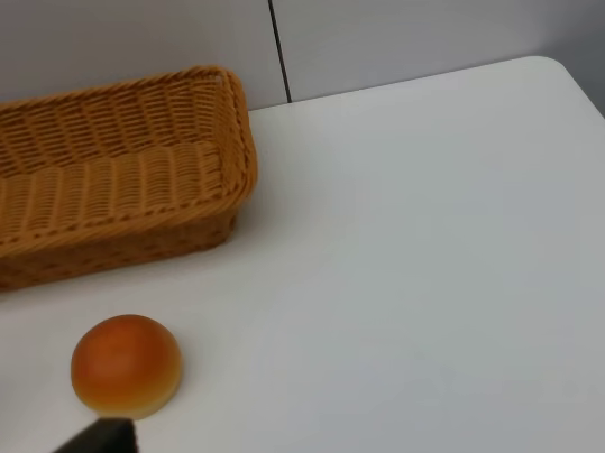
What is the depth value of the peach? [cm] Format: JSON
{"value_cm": 41.6}
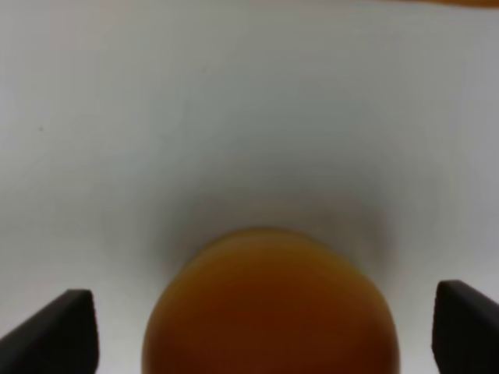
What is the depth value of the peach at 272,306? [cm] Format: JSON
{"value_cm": 10.8}
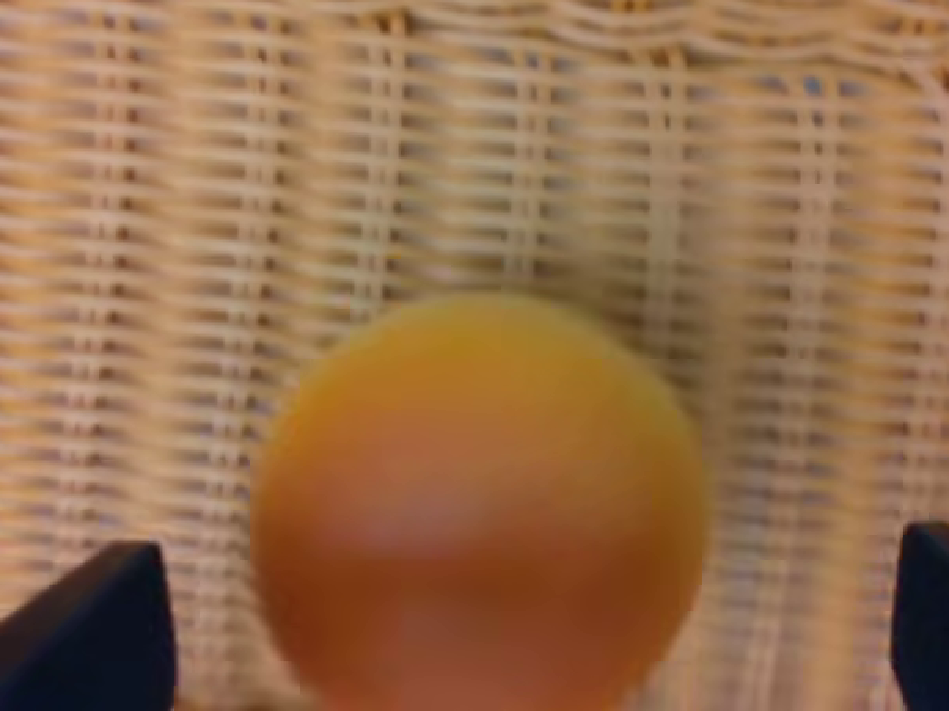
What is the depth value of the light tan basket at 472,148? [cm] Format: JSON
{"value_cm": 17.1}
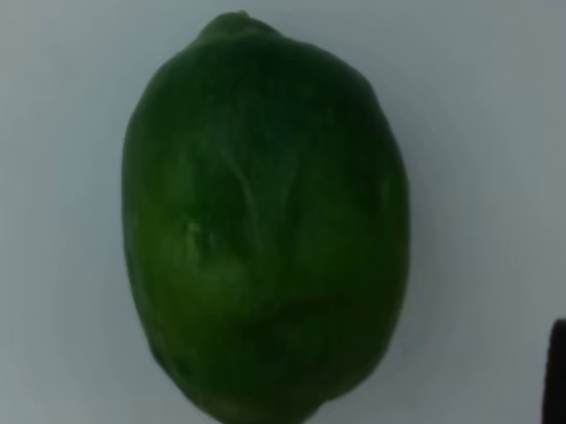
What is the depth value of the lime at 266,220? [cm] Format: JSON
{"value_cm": 14.5}
